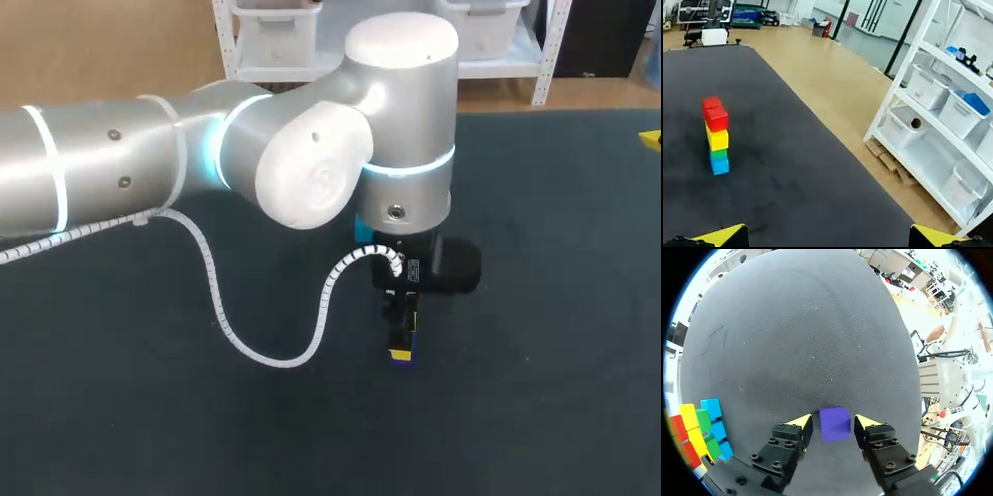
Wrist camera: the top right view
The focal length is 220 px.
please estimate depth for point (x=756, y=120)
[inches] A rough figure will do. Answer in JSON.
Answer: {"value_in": 21}
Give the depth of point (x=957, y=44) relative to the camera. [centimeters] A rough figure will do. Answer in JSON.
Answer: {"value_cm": 154}
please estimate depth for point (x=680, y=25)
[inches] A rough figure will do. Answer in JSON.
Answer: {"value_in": 111}
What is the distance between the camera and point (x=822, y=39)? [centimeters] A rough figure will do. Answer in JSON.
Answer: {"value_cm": 403}
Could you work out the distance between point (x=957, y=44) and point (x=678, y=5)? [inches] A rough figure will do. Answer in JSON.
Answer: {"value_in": 151}
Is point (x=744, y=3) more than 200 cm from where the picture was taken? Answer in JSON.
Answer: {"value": true}
